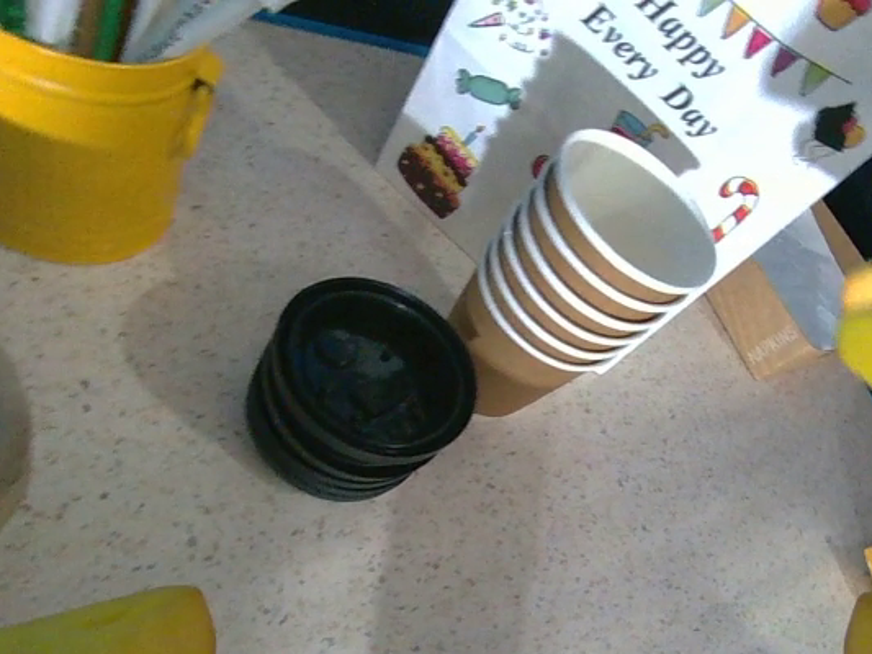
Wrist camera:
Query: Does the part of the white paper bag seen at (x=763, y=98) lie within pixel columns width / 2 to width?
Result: yes
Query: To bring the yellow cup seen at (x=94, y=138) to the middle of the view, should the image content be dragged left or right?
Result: right
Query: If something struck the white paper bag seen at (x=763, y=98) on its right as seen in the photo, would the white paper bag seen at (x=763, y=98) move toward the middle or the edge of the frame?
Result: the middle
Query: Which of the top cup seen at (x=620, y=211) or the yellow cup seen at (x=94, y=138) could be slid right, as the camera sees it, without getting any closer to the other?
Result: the top cup
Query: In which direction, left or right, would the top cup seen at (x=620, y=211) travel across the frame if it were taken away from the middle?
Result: right
